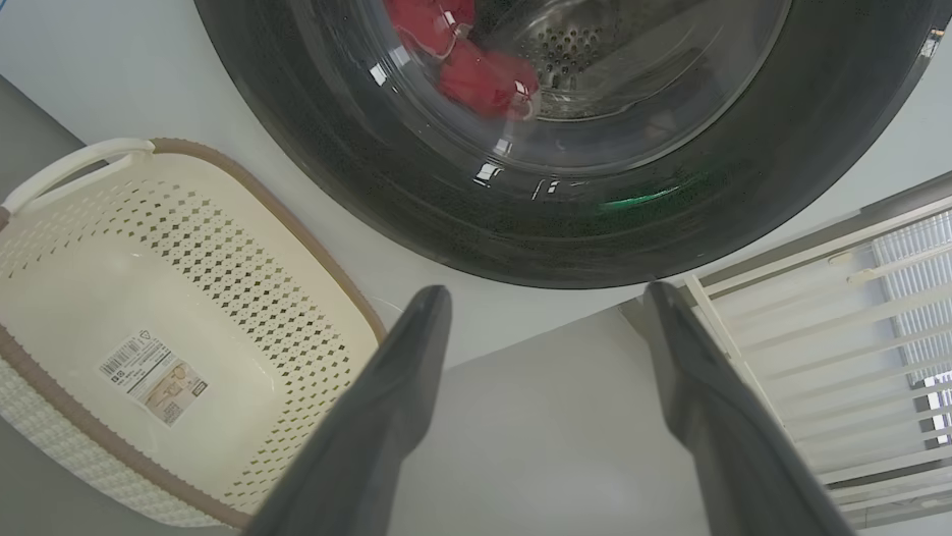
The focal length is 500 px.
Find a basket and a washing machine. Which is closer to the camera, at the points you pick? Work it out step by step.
Basket: pixel (167, 328), depth: about 45.1 cm
Washing machine: pixel (765, 43), depth: about 35.3 cm
Compare the depths: 35.3 < 45.1
Answer: washing machine
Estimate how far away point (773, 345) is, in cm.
180.0
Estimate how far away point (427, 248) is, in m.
0.42
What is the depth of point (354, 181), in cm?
39.4
